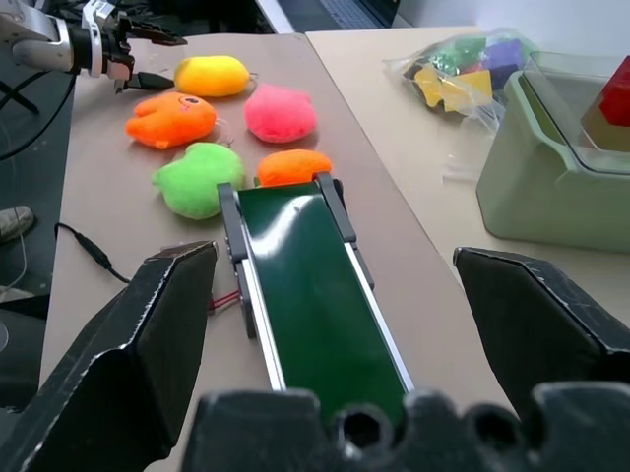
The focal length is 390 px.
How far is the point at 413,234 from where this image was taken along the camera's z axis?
0.45 meters

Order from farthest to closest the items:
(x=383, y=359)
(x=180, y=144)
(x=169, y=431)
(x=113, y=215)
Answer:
(x=180, y=144) → (x=113, y=215) → (x=383, y=359) → (x=169, y=431)

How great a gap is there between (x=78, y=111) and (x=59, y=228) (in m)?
0.21

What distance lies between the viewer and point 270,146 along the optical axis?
0.52 metres

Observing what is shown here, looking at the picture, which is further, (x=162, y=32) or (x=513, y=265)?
(x=162, y=32)

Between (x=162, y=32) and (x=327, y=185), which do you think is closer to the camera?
(x=327, y=185)

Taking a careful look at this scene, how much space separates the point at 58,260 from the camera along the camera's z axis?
1.236 feet

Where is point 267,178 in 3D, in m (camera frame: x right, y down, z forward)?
(-0.044, -0.060, 0.429)

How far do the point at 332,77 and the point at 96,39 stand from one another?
0.35 m

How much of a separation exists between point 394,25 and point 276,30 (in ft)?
1.12

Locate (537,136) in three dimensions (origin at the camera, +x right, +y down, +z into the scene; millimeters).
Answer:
(201, -85, 339)

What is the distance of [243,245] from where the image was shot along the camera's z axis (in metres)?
0.33

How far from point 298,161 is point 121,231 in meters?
0.20

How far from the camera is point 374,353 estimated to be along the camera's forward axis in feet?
0.93

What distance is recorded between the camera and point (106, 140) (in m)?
0.49

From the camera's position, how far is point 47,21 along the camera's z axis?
469 millimetres

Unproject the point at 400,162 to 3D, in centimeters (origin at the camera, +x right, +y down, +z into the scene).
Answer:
(12.4, -9.5, 52.6)

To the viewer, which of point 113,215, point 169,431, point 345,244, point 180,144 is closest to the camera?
point 169,431

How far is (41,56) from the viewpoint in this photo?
1.541 feet

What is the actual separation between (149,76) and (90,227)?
0.898 ft

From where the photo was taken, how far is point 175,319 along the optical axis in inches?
2.80

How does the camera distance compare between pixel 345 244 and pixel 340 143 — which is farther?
pixel 340 143

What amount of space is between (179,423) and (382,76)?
690 mm
